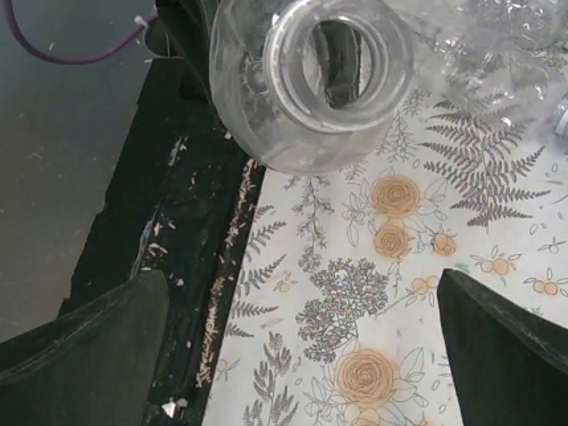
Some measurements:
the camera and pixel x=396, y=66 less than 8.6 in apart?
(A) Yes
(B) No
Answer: (A) Yes
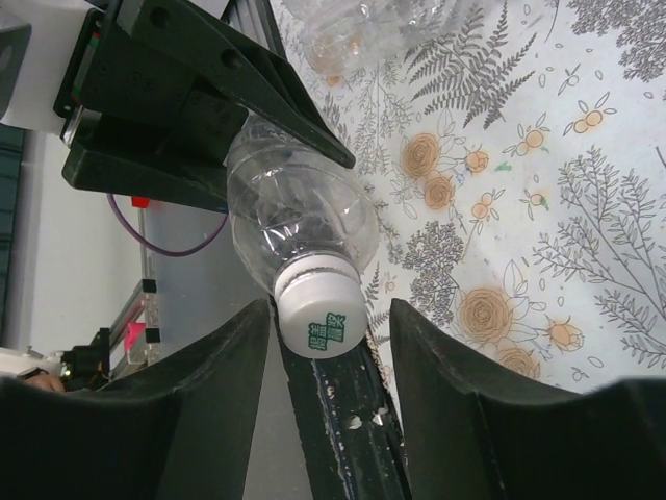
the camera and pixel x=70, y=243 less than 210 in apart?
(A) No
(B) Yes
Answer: (B) Yes
